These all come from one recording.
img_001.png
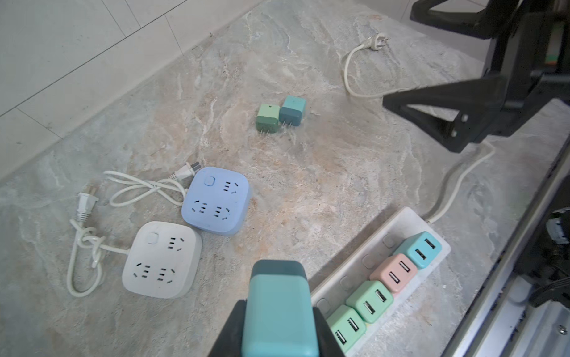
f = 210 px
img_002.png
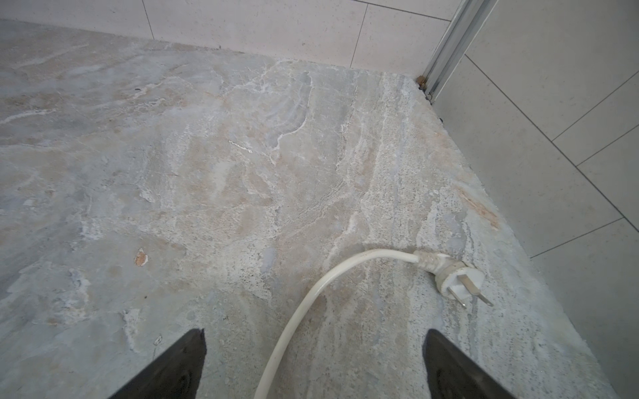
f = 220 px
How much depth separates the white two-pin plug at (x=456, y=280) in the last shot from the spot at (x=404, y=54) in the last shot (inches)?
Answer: Roughly 8.8 inches.
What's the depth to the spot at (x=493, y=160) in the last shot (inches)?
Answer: Roughly 12.8 inches.
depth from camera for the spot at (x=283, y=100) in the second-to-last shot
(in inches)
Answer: Roughly 17.8 inches.
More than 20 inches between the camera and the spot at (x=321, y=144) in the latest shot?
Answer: No.
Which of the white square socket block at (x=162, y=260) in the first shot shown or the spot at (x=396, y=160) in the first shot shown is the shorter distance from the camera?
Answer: The white square socket block at (x=162, y=260) in the first shot shown.
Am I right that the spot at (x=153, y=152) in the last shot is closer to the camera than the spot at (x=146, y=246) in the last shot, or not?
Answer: No.
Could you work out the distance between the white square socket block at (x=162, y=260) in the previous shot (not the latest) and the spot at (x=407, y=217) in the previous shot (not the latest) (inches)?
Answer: Roughly 14.3 inches.
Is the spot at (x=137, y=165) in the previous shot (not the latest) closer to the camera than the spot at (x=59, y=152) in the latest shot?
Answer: No.
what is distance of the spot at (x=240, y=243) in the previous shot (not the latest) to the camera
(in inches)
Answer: Roughly 12.8 inches.
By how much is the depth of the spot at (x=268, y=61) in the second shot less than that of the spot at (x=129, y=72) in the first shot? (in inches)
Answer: 5.7 inches.
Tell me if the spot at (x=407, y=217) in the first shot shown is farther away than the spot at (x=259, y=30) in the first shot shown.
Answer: No.
